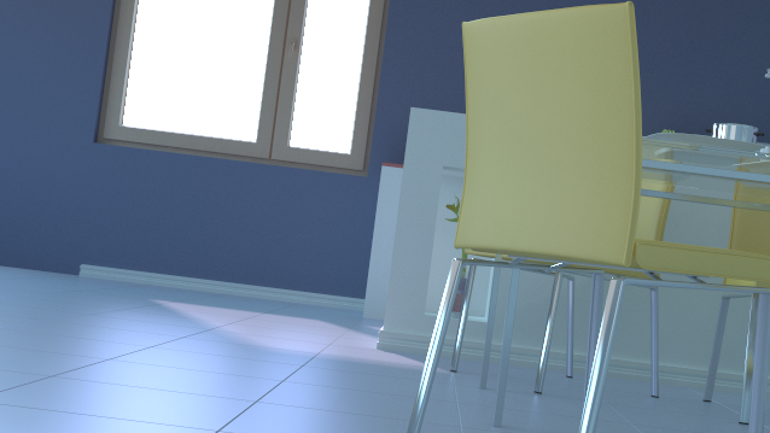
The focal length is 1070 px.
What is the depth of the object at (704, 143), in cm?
219.1
